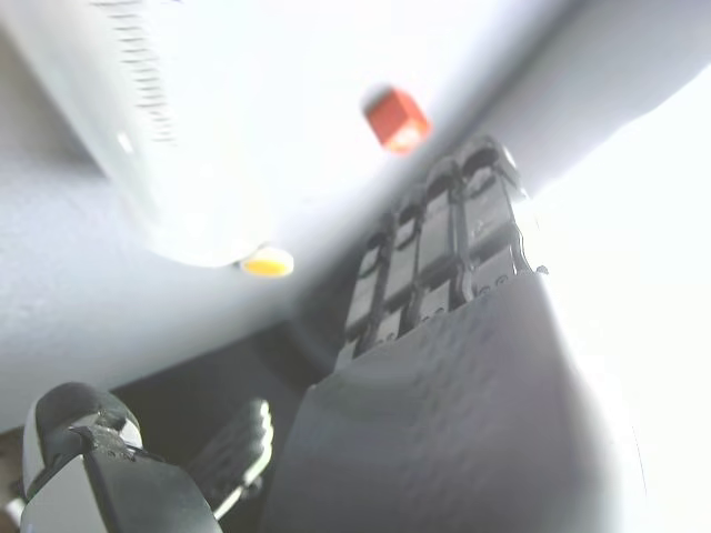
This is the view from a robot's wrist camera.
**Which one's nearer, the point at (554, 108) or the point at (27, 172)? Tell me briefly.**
Should be the point at (27, 172).

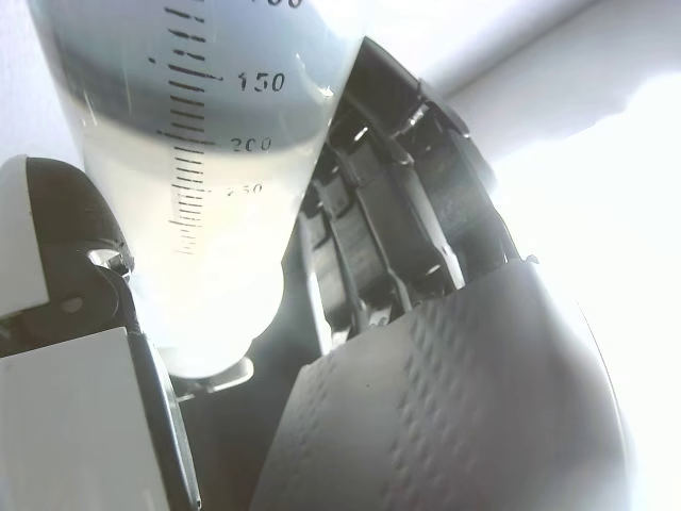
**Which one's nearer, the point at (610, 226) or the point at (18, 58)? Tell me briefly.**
Should be the point at (18, 58).

